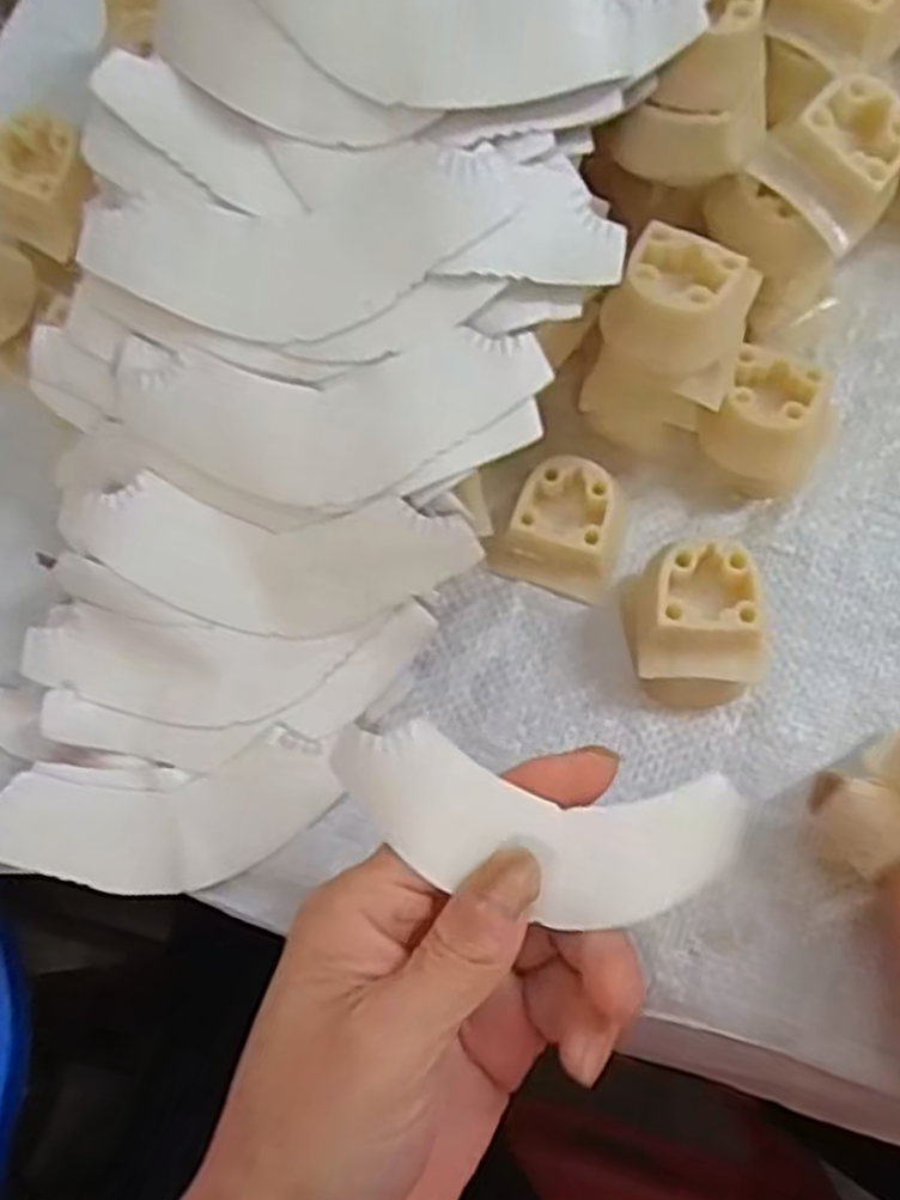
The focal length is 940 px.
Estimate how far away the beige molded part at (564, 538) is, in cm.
30.4
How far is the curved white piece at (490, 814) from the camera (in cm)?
22.7
